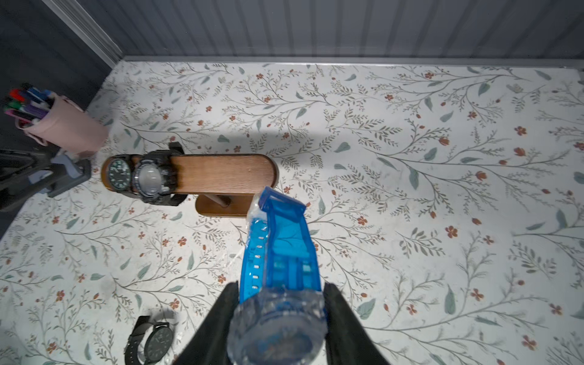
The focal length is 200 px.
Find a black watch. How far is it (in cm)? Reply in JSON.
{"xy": [159, 341], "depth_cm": 31.0}
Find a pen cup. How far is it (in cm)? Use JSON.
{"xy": [65, 127], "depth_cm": 44.8}
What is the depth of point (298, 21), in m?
0.46
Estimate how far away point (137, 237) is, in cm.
40.7
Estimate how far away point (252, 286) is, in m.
0.09
